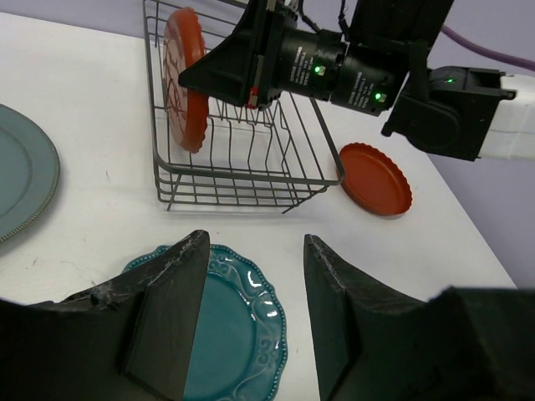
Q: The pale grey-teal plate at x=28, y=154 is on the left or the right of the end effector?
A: left
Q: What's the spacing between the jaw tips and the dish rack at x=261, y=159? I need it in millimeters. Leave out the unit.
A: 413
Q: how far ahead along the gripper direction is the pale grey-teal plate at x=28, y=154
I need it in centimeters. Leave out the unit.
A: 19.9
